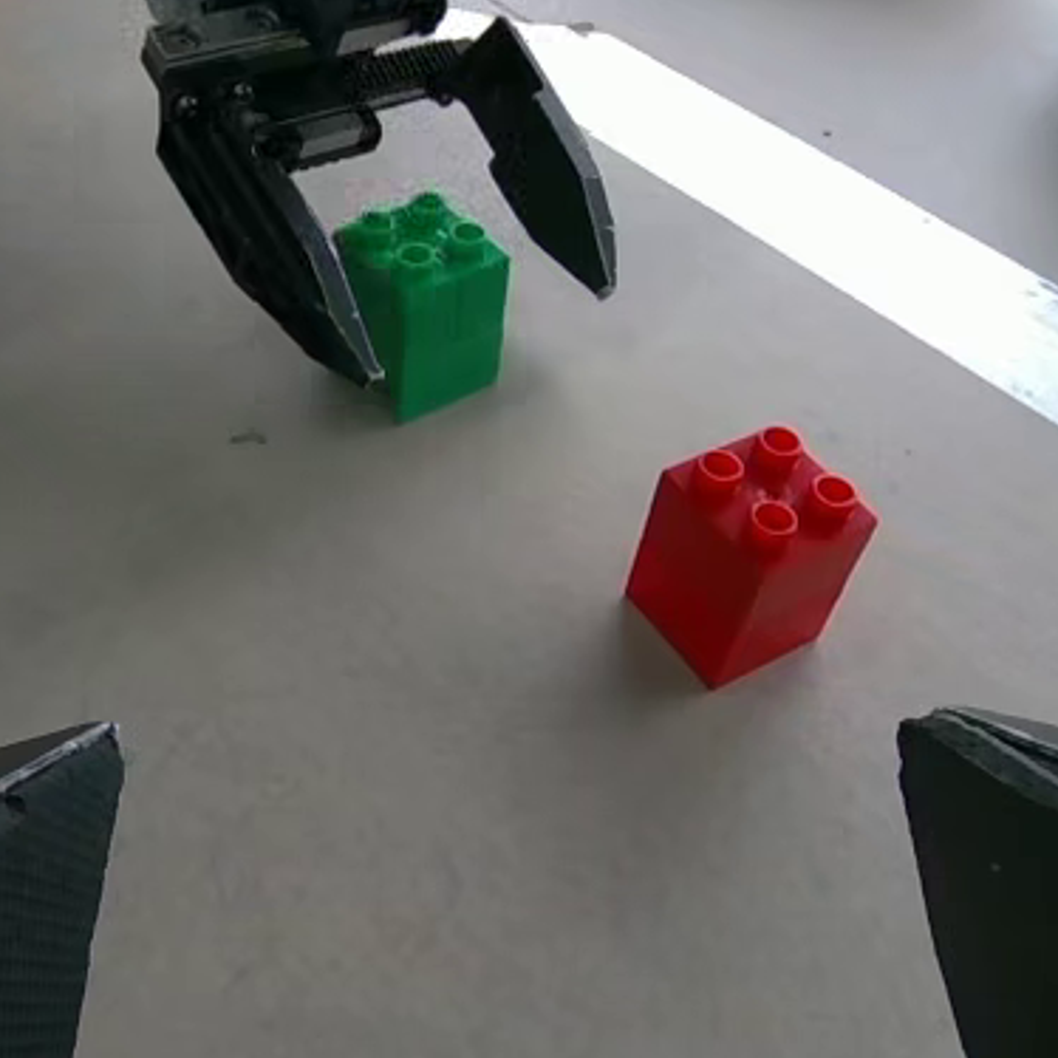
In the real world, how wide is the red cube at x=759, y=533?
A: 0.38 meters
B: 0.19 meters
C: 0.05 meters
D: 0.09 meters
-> C
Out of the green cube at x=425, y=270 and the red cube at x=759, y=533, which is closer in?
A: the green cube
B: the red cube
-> B
